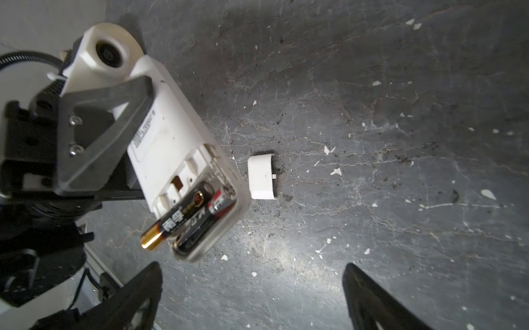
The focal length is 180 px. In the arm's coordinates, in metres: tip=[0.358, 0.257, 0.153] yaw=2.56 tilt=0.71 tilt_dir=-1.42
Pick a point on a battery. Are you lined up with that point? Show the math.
Battery: at (195, 200)
Spot straight below the gripper: (311, 215)
Offset right in the image ≈ -0.021 m
Offset up in the image ≈ 0.035 m
Image right, in the arm's axes = (cos(yaw), sin(yaw)) = (cos(2.56), sin(2.56)) = (-0.836, 0.549)
Image up, in the arm's axes = (-sin(yaw), cos(yaw)) = (-0.549, -0.836)
Move = offset right * image right + offset up * image up = -0.021 * (-0.836, 0.549) + 0.035 * (-0.549, -0.836) = (-0.002, -0.041) m
Goal = tip + move = (0.358, 0.257) + (-0.002, -0.041) = (0.356, 0.216) m
Distance to move = sqrt((-0.002)^2 + (-0.041)^2) = 0.041 m
Lined up (within 0.02 m)? 0.041 >= 0.02, so no
